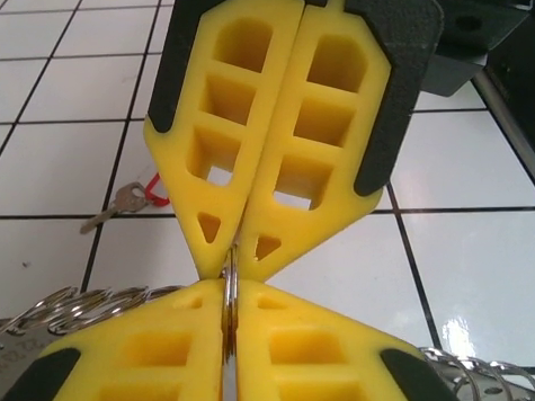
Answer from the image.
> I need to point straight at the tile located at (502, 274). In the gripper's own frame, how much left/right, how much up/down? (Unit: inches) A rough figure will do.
The gripper should go 6 inches right and 5 inches down.
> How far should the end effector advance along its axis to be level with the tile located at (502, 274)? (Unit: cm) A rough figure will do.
It's 13 centimetres.
